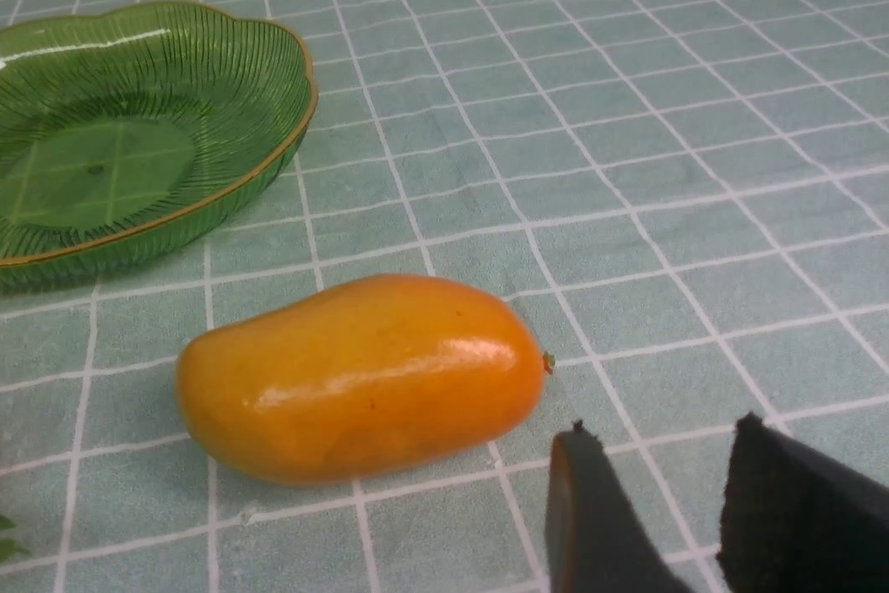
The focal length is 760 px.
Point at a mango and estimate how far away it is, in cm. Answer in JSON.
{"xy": [343, 388], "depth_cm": 22.6}
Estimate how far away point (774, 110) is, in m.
0.395
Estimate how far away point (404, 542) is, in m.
0.235
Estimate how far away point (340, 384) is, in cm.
22.6
